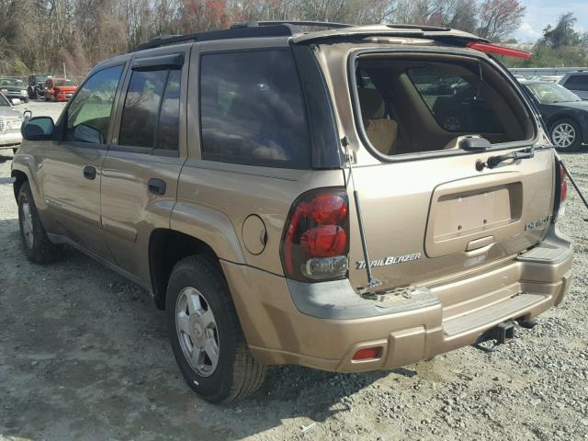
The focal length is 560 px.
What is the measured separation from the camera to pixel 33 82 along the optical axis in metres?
40.6

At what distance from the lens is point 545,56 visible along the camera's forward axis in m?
47.3

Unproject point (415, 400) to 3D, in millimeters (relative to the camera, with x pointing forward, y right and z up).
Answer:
(3191, 698, -1030)

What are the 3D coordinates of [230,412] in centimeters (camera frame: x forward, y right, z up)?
(309, -35, -106)

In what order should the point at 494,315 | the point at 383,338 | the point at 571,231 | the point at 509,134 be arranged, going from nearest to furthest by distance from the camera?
the point at 383,338, the point at 494,315, the point at 509,134, the point at 571,231

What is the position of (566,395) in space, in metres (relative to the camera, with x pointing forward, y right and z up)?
(3.21, 1.57, -1.01)

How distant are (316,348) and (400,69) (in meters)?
2.23

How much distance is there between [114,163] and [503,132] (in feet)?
8.35

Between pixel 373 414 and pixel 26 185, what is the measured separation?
405 centimetres

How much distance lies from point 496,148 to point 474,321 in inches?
36.6

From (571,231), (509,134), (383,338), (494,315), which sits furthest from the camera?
(571,231)

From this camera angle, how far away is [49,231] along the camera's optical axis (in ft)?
16.4

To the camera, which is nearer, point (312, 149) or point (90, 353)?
point (312, 149)

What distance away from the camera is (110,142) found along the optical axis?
151 inches

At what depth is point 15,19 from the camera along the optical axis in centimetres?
5397

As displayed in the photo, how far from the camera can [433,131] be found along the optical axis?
3924 mm

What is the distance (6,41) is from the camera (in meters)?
54.1

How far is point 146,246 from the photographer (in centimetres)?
343

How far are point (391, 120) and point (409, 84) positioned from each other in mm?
376

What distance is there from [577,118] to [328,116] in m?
11.7

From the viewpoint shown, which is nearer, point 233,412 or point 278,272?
point 278,272

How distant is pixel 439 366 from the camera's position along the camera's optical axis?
11.7ft

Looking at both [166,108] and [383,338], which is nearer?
[383,338]
